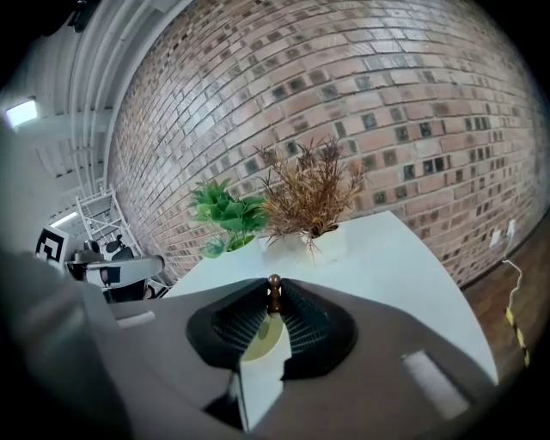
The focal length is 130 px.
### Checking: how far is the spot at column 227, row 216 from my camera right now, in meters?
approximately 0.300 meters

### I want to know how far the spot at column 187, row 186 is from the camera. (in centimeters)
approximately 57.5 centimeters

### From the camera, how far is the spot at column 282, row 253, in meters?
approximately 0.393 meters

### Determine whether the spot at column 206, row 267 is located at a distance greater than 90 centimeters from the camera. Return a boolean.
false

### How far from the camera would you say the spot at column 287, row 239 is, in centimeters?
approximately 46.2 centimeters

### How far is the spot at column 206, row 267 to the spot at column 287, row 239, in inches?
approximately 14.1 inches

